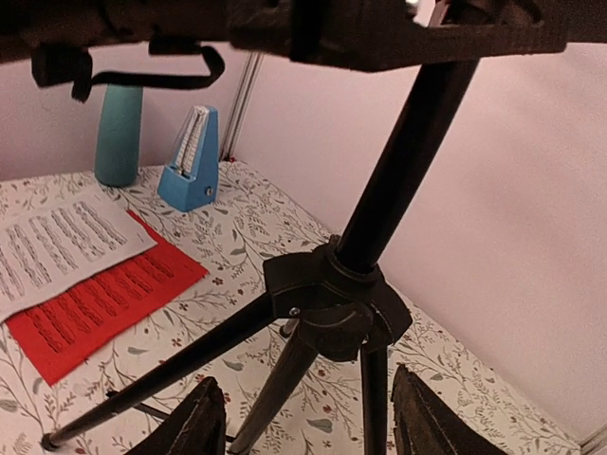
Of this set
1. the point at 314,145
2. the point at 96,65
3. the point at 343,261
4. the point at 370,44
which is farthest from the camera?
the point at 314,145

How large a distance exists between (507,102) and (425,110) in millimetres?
502

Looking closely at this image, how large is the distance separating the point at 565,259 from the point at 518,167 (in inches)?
7.05

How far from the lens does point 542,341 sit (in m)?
0.456

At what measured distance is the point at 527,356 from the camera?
47.6 centimetres

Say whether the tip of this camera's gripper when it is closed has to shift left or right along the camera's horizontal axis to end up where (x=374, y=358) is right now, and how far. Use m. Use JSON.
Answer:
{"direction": "right", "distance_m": 0.029}

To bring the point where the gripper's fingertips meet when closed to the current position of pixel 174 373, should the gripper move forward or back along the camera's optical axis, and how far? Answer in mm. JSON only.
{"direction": "forward", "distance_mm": 49}

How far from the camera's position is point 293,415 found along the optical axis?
33.8 cm

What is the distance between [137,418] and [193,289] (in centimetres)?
21.7

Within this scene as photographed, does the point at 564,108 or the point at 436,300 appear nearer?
the point at 564,108

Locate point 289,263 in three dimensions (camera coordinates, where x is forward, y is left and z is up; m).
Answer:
(0.131, 0.006, -0.015)

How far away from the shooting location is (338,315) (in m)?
0.108

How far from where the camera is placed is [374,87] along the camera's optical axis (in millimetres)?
618

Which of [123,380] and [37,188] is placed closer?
[123,380]

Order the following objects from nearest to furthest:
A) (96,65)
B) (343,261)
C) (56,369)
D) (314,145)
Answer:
(343,261) → (56,369) → (96,65) → (314,145)

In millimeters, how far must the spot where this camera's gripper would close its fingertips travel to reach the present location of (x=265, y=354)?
336

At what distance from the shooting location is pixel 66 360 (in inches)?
10.82

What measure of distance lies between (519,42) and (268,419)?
0.252 m

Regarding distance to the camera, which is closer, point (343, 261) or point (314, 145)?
point (343, 261)

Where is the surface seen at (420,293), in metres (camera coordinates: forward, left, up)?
(0.616, -0.234, -0.136)

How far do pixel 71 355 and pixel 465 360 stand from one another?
61.7 cm

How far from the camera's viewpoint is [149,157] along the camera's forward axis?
0.767m

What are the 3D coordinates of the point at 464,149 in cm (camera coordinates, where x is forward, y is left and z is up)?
(52.1, -28.6, 13.8)

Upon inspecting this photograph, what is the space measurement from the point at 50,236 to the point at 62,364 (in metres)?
0.237

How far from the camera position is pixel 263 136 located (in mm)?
849

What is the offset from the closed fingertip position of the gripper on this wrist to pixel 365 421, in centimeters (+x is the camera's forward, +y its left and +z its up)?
(4.8, -2.9, -4.6)

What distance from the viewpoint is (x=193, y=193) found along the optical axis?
604 millimetres
